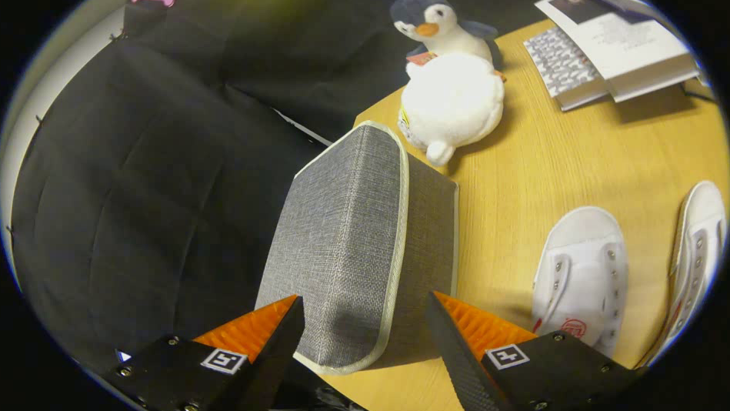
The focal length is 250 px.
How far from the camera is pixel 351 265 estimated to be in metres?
0.185

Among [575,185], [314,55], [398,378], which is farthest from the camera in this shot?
[314,55]

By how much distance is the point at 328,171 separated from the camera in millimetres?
271

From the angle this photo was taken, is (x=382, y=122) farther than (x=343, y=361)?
Yes

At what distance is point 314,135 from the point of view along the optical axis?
3.722ft

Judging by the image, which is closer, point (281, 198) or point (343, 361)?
point (343, 361)

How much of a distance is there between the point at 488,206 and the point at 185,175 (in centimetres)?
102.1

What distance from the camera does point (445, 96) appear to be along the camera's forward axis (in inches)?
11.03

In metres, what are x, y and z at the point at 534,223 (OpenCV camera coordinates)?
(0.182, 0.024, 0.228)

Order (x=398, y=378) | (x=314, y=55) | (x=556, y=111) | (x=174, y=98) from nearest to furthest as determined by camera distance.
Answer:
1. (x=556, y=111)
2. (x=398, y=378)
3. (x=314, y=55)
4. (x=174, y=98)

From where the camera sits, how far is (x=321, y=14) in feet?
1.475

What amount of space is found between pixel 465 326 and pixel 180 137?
1.148 meters

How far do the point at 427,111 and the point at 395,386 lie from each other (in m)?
0.436

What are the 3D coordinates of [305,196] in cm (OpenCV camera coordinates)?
(-7.3, -1.2, 30.2)

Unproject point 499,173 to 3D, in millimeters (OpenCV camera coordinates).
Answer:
(172, -46, 288)

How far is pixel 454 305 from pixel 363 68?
2.411 ft

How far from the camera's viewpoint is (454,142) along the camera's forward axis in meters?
0.315

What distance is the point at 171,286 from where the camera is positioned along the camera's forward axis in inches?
27.36

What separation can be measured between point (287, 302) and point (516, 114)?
1.224 ft

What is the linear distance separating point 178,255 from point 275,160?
60.9cm

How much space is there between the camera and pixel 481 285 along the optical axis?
0.824 feet

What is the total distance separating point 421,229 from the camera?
256mm

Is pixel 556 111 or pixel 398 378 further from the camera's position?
pixel 398 378
